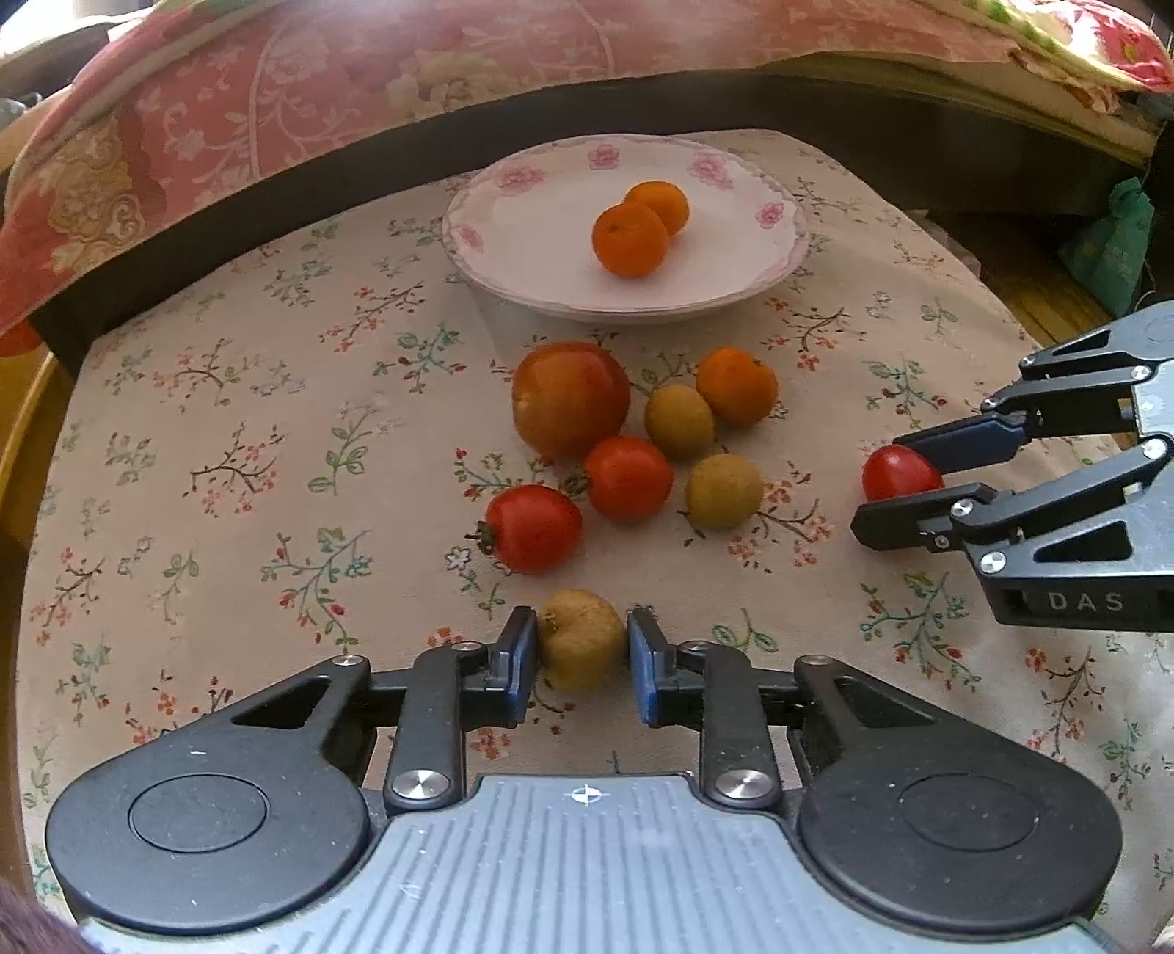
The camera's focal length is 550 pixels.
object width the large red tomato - 0.042 m
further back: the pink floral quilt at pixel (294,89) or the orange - the pink floral quilt
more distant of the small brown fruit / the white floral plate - the white floral plate
